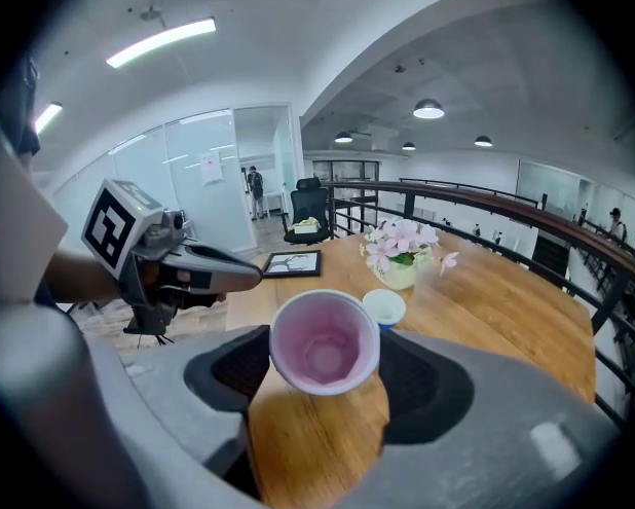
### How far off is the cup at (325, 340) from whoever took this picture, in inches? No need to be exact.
4 inches

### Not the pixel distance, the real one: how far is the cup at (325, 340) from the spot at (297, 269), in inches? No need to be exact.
16 inches

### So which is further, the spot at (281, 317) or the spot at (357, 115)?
The spot at (357, 115)

